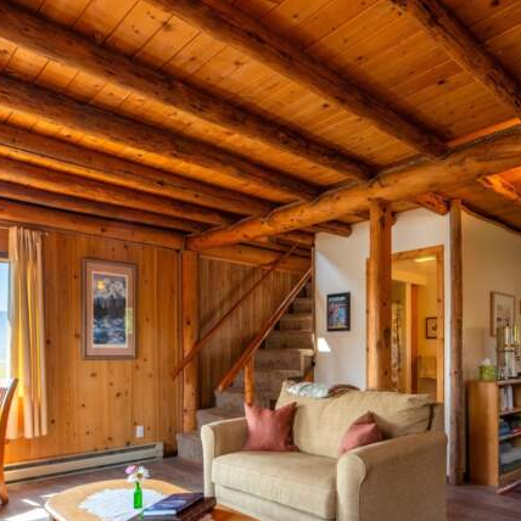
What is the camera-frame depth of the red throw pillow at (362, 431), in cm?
290.0
